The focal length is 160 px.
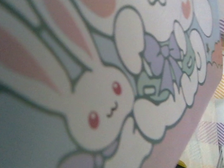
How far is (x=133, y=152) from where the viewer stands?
4.5 cm

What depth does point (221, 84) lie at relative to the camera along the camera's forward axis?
0.574m

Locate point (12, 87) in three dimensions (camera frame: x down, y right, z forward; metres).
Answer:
(0.001, -0.018, 0.028)

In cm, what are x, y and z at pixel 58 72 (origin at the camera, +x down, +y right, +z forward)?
(-0.2, -1.1, 3.4)

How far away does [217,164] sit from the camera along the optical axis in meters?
0.513

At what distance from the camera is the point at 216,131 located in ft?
1.743

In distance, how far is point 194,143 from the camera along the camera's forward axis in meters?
0.334

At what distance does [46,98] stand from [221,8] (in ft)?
2.213

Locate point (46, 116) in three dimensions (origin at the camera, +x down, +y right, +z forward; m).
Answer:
(0.006, -0.013, 0.032)

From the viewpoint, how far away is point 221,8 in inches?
21.28

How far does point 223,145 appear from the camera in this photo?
0.600 metres

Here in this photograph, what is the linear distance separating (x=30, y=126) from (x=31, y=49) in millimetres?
15

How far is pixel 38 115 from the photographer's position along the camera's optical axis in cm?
3.1

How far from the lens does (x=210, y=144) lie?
0.452 metres
